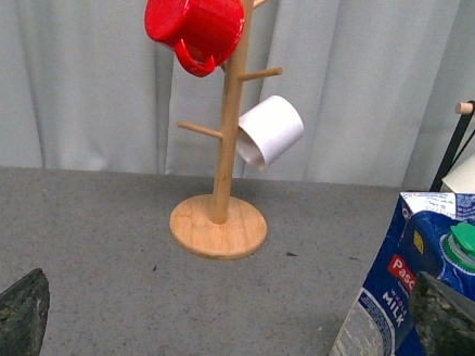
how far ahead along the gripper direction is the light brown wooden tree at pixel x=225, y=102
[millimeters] 385 mm forward.
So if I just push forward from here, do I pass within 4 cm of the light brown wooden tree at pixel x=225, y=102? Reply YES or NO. NO
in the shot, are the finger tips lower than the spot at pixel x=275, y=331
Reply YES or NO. NO.
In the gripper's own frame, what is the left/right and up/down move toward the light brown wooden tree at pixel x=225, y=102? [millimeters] 33 mm right / 71 mm down.
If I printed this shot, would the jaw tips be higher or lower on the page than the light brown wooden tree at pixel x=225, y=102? Lower.
